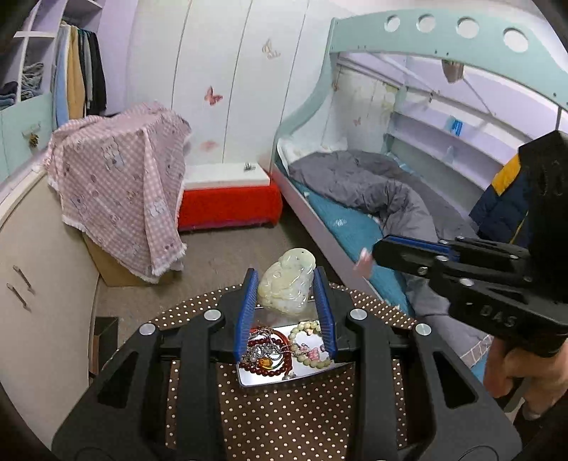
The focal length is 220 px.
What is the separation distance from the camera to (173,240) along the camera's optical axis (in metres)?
0.820

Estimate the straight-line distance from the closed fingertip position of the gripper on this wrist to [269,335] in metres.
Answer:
0.184

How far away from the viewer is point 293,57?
4.065ft

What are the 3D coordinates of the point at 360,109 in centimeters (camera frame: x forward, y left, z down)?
(166.4, -65.6, -96.5)

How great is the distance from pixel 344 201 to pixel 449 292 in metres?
1.149

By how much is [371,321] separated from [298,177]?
1.329m

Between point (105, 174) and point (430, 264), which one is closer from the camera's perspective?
point (430, 264)

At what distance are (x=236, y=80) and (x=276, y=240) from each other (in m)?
1.146

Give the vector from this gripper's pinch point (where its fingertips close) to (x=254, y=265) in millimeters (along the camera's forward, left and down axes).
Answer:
(1180, 189, 248)

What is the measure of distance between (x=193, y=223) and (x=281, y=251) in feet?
1.991

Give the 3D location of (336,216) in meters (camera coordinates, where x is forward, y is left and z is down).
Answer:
(1.112, -0.265, -0.015)

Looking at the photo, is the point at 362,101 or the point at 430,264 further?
the point at 362,101

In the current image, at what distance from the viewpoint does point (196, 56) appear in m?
1.014

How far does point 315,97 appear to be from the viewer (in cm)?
146.7

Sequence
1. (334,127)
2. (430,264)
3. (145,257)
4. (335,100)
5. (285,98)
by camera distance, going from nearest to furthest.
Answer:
(430,264), (145,257), (285,98), (335,100), (334,127)

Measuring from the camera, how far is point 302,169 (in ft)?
4.491

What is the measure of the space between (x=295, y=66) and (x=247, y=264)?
1.404 m

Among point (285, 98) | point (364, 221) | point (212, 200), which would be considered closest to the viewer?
point (364, 221)

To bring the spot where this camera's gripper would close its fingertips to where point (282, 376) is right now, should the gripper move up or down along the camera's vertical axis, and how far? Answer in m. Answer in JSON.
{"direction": "down", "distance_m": 0.162}

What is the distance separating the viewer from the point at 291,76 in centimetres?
133.0

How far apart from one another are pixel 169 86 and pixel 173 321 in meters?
1.409

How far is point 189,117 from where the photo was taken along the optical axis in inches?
49.16

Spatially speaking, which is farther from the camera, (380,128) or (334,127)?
(380,128)

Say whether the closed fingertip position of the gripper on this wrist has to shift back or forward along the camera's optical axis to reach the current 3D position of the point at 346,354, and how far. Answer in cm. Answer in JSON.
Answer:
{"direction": "back", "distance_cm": 6.7}

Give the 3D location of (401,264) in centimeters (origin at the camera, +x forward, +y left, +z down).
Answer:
(11.9, -7.1, 2.8)

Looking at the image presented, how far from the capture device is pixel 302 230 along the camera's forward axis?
1682mm

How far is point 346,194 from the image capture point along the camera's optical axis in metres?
1.194
